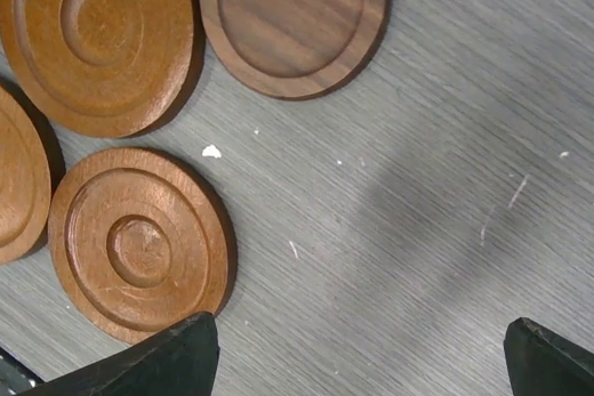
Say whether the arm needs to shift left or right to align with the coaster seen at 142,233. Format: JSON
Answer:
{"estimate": "left"}
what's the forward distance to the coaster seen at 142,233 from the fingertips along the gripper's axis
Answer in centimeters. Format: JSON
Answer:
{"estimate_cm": 10.6}
